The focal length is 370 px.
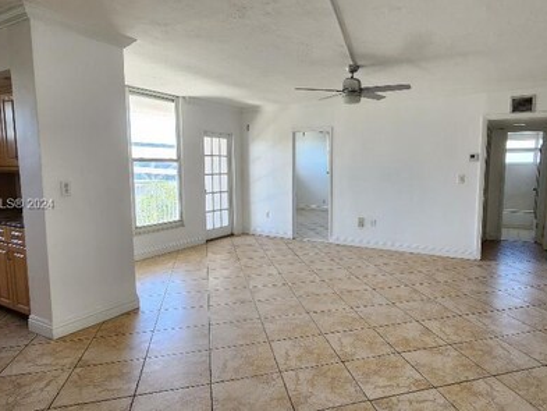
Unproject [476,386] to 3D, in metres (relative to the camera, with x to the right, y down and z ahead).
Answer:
(1.26, 1.12, 2.16)

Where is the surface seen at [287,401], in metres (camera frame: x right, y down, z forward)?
(0.09, 1.13, 2.15)

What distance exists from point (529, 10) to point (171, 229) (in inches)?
198

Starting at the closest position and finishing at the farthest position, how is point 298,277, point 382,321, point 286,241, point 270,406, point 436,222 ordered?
point 270,406 < point 382,321 < point 298,277 < point 436,222 < point 286,241

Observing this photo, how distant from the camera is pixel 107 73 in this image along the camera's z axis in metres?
3.27

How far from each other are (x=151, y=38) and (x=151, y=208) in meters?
2.84

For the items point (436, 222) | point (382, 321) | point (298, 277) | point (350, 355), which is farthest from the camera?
point (436, 222)

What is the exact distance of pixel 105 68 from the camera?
10.6 feet

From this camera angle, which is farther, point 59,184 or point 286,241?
point 286,241

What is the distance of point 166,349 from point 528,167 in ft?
23.3

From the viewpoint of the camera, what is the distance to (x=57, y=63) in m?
2.95

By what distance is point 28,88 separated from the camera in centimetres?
289

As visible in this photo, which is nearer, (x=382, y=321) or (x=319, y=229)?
(x=382, y=321)

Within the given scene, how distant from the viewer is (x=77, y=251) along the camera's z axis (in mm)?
3153

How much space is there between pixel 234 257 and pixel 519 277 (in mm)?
3745

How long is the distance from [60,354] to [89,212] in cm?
107

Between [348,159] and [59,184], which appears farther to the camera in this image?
[348,159]

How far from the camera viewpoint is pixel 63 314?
3094mm

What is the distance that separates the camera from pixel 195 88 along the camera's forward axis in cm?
519

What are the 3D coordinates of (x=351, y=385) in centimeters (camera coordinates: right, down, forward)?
(49, 111, 226)

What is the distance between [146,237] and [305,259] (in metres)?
2.24

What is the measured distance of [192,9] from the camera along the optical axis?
258 centimetres

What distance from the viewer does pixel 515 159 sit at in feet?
22.1
